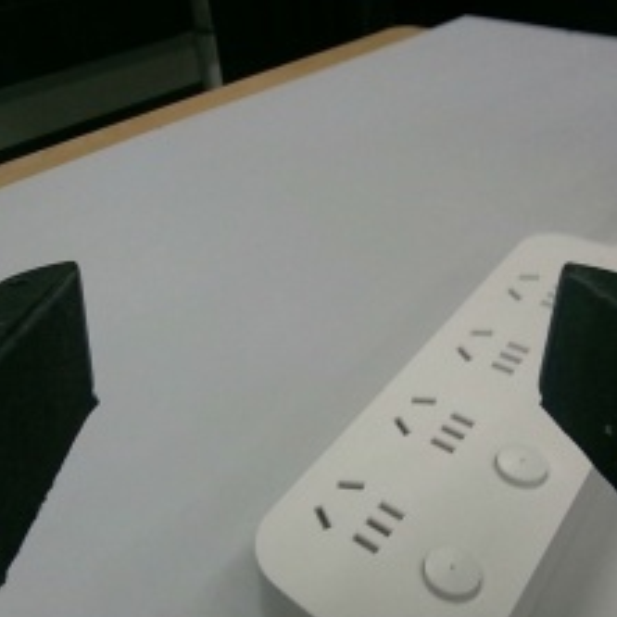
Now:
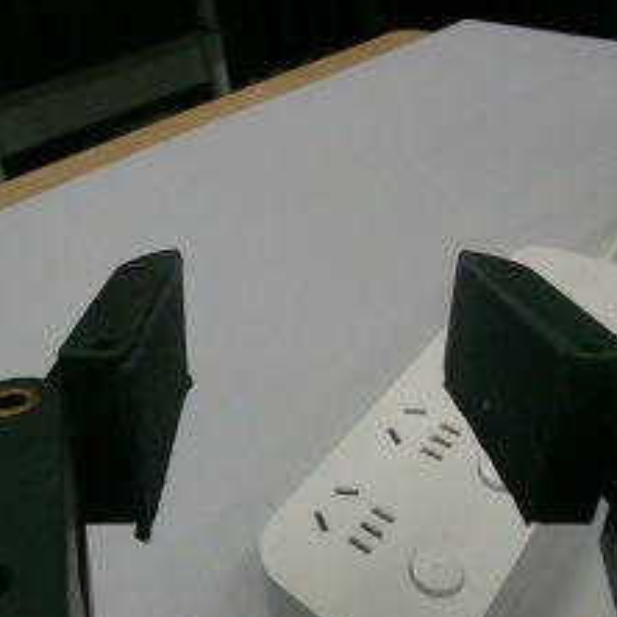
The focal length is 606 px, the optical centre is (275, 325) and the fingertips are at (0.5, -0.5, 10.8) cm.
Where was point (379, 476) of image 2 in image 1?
[386, 469]
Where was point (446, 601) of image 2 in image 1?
[463, 606]
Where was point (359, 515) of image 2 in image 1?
[365, 511]
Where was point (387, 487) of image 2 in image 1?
[395, 481]
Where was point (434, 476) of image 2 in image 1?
[447, 469]
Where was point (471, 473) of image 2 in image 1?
[487, 466]
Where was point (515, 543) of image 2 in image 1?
[539, 541]
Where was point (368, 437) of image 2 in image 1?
[372, 428]
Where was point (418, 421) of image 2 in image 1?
[427, 410]
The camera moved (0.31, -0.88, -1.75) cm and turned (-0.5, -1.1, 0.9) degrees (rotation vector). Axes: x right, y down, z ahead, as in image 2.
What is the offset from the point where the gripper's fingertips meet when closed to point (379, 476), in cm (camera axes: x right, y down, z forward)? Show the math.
Same point in image 1: (386, 469)
Lens distortion: small
With the camera's turn undone = (386, 469) rotated by (0.5, 1.1, -0.9) degrees = (400, 462)
Disparity in x = 400 - 379 = 21 px
Pixels from centre = 400 - 275 = 125 px
Depth = (focal length * move right - pixels from centre * move ahead) / disparity = (606 * 0.31 - 125 * (-1.75)) / 21 = (187.86 - (-218.75)) / 21 = 406.61 / 21 = 19.4 cm
Right of the camera = (x - centre x) * depth / focal length = (379 - 275) * 19.4 / 606 = 3.3 cm
Down from the camera = (y - centre y) * depth / focal length = (476 - 325) * 19.4 / 606 = 4.8 cm
From the fingertips = (right, down, depth) - fingertips = (3.3, 4.8, 19.4) - (0.5, -0.5, 10.8) = (2.8, 5.3, 8.6) cm
Would closing now pinch that exact spot? no
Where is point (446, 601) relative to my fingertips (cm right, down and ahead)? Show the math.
Same point in image 1: (463, 606)
Lens distortion: small
With the camera's turn undone = (463, 606) rotated by (0.5, 1.1, -0.9) degrees = (479, 598)
Disparity in x = 479 - 446 = 33 px
Pixels from centre = 479 - 275 = 204 px
Depth = (focal length * move right - pixels from centre * move ahead) / disparity = (606 * 0.31 - 204 * (-1.75)) / 33 = (187.86 - (-357)) / 33 = 544.86 / 33 = 16.5 cm
Right of the camera = (x - centre x) * depth / focal length = (446 - 275) * 16.5 / 606 = 4.7 cm
Down from the camera = (y - centre y) * depth / focal length = (601 - 325) * 16.5 / 606 = 7.5 cm
From the fingertips = (right, down, depth) - fingertips = (4.7, 7.5, 16.5) - (0.5, -0.5, 10.8) = (4.2, 8.0, 5.7) cm
Would closing now pinch that exact spot? no
